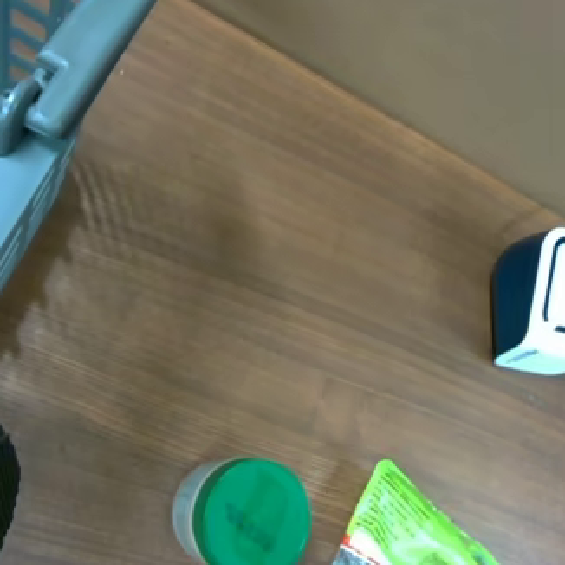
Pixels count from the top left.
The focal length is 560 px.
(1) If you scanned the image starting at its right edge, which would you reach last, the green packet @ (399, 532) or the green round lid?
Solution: The green round lid.
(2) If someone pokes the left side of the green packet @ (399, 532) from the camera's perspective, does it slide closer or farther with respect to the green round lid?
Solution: Farther.
